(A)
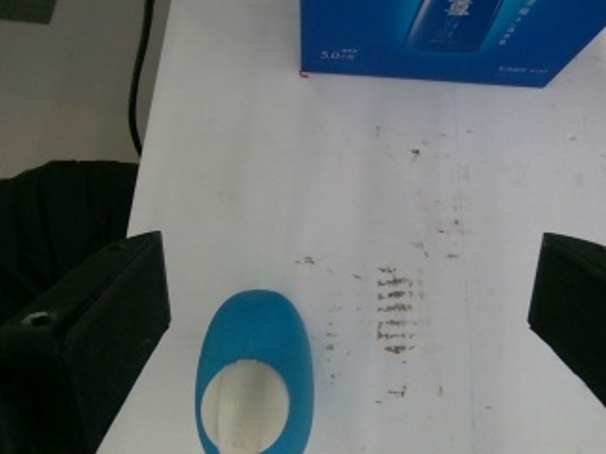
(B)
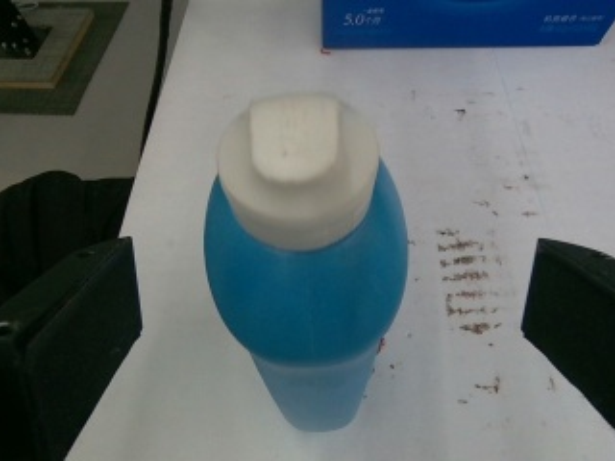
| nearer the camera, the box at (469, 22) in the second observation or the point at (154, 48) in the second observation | the box at (469, 22) in the second observation |
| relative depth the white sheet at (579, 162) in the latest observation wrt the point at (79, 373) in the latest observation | 24.4 centimeters |
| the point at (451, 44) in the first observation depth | 35.3 centimeters |
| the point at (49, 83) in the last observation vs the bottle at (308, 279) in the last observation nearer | the bottle at (308, 279) in the last observation |
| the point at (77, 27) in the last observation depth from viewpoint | 147.8 centimeters |
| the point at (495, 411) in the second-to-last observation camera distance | 32.6 centimeters |
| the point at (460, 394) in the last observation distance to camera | 23.4 centimeters |
